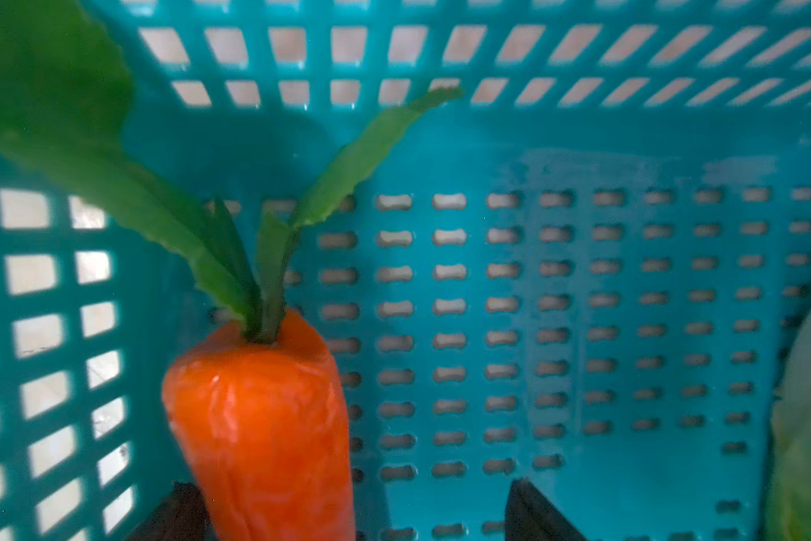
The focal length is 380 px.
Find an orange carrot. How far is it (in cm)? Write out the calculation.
Pixel: (269, 466)
Endpoints: (207, 508), (350, 471)
Size in pixels = √((350 - 207)² + (508 - 471)²) = 148 px
True size ≈ 2.9 cm
Depth = focal length · true size / size in pixels = 380 · 2.9 / 148 = 7.4 cm
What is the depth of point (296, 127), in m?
0.093
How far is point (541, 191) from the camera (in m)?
0.105
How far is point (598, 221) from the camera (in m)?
0.107
